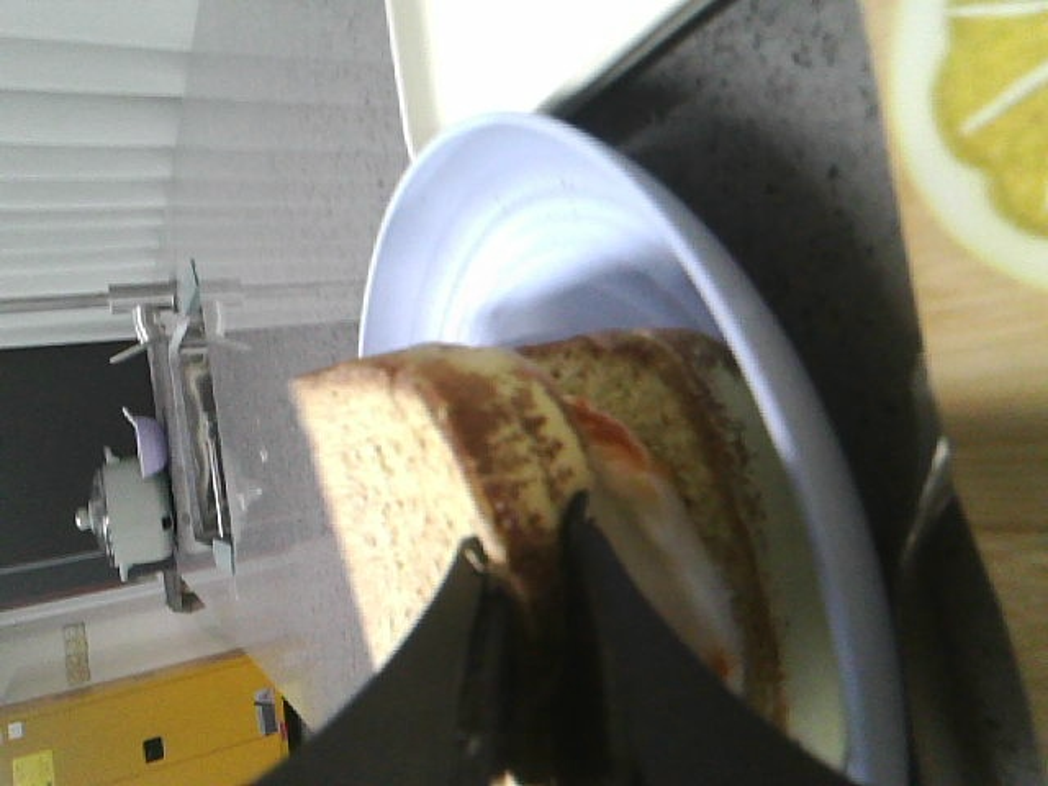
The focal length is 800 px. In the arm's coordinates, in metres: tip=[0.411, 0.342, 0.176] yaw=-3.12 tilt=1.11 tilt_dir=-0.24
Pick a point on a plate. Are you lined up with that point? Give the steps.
Plate: at (521, 233)
Spot straight below the gripper: (674, 566)
Gap right in the picture ≈ -0.089 m
Gap up in the picture ≈ 0.056 m
Picture right, in the arm's axes = (cos(yaw), sin(yaw)) = (cos(-3.12), sin(-3.12)) = (-1.000, -0.022)
Picture up, in the arm's axes = (-sin(yaw), cos(yaw)) = (0.022, -1.000)
Move = gap right × picture right + gap up × picture up = -0.089 × (-1.000, -0.022) + 0.056 × (0.022, -1.000) = (0.090, -0.054) m
Goal = tip + move = (0.411, 0.342) + (0.090, -0.054) = (0.501, 0.288) m
Distance to move = √(0.090² + (-0.054)²) = 0.105 m
Lined up (within 0.02 m)? 0.105 ≥ 0.02, so no
